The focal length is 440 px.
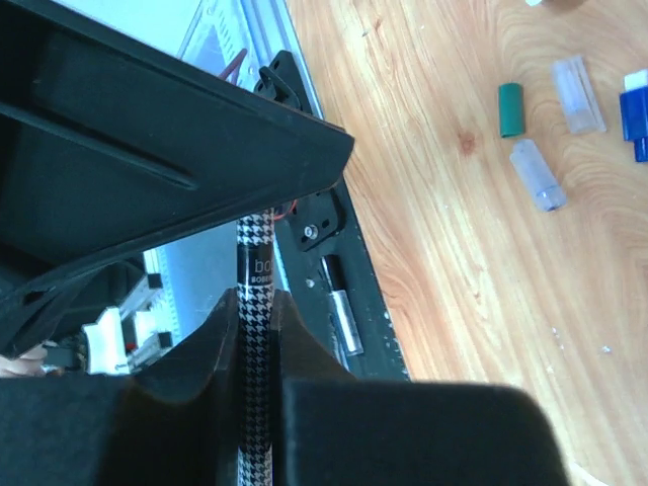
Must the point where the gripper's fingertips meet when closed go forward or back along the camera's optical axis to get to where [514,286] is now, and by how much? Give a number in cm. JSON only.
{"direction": "forward", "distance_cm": 12.9}

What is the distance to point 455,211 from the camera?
1.005ft

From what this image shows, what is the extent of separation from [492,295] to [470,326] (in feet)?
0.09

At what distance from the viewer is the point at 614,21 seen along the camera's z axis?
9.12 inches

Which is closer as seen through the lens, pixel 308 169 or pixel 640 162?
pixel 308 169

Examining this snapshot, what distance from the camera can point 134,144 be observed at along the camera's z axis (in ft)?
0.31

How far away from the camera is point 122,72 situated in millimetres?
91

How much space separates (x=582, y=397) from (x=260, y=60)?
42.3 centimetres

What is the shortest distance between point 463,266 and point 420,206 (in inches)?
2.14

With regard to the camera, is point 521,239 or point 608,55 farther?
point 521,239

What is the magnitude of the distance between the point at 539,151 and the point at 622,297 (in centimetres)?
8.7

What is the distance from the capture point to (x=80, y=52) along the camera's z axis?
8.9 cm

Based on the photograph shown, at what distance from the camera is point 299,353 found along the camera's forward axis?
0.09m

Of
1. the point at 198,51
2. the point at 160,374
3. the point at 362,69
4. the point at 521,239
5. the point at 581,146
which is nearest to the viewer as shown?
the point at 160,374

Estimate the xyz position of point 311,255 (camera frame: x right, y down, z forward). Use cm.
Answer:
(-1.4, 1.2, 42.4)

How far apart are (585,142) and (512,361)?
0.13 m

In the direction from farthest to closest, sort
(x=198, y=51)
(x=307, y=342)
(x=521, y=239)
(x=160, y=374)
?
(x=198, y=51) → (x=521, y=239) → (x=307, y=342) → (x=160, y=374)

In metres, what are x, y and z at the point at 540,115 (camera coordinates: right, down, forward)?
(0.122, -0.073, 0.261)

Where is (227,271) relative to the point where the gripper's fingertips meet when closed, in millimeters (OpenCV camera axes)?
(-108, 20, 421)

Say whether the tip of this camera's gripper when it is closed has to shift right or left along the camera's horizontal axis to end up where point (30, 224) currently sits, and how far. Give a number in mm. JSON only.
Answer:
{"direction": "left", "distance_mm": 48}

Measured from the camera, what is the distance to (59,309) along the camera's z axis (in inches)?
5.10

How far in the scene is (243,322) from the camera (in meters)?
0.11

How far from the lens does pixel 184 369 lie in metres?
0.08

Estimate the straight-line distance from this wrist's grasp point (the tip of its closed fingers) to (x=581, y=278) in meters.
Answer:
0.19

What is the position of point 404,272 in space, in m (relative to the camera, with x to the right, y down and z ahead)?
(0.061, 0.023, 0.343)

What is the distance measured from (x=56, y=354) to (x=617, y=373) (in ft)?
3.27

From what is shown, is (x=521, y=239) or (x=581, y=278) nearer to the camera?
(x=581, y=278)
